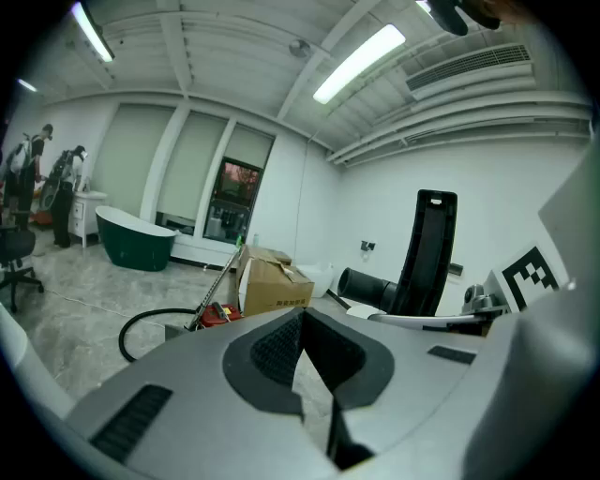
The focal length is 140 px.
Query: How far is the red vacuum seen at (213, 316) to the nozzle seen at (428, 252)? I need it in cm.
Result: Roughly 92.2 cm.
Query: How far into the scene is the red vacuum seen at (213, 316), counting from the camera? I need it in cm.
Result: It's roughly 64.8 cm from the lens.
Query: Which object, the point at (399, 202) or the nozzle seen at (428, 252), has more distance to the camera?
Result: the point at (399, 202)
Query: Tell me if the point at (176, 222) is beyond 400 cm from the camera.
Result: no
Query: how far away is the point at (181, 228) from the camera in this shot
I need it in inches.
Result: Depth: 83.3 in.
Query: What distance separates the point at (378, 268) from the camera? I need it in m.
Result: 1.746 m, roughly.
